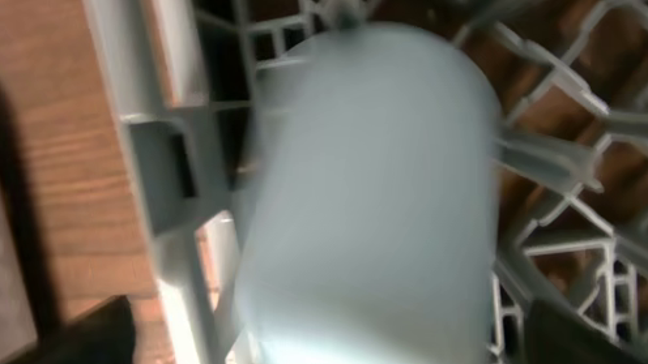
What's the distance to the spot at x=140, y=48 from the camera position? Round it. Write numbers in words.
Ten centimetres.
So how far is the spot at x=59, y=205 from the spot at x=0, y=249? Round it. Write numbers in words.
Four centimetres.
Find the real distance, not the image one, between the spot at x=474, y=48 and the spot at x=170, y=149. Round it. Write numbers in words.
Thirteen centimetres.
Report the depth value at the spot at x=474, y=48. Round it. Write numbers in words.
Eighteen centimetres.
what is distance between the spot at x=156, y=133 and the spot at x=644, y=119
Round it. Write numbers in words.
Seventeen centimetres.
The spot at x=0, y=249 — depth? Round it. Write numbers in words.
Twenty-three centimetres.
